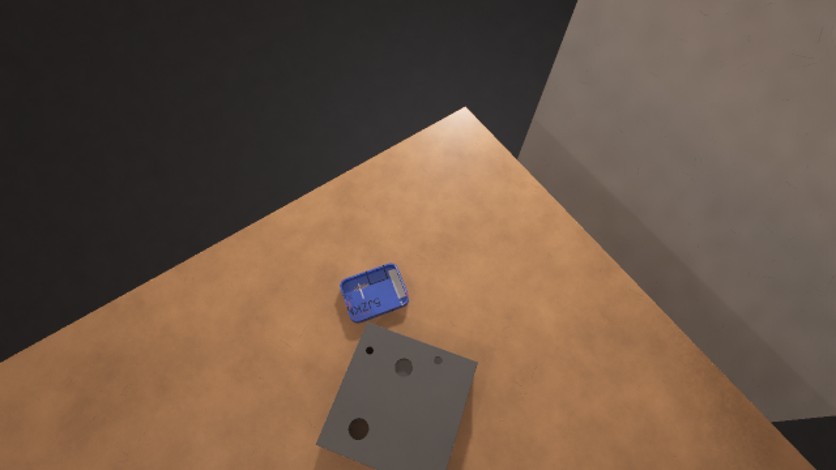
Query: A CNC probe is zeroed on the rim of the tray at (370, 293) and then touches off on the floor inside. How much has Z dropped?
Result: 0.9 cm.
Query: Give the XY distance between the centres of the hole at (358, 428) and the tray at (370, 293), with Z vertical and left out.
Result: 16.2 cm.
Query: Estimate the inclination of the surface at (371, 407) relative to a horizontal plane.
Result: 0°.
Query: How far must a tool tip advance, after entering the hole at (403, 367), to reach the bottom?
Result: 0.6 cm.
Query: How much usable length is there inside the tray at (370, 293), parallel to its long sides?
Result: 7.4 cm.
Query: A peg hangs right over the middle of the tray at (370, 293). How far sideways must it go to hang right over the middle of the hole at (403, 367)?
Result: 10.6 cm.
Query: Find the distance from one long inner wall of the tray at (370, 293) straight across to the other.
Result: 5.5 cm.
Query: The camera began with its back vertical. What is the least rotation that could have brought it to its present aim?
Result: 64°.
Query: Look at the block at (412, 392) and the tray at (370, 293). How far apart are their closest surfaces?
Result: 1.1 cm.
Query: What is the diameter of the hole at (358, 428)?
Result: 2.2 cm.
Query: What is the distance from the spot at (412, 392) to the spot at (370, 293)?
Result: 14.0 cm.
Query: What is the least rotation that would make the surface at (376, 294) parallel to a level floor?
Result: 0°.
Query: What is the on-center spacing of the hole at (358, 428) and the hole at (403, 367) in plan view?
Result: 7.9 cm.
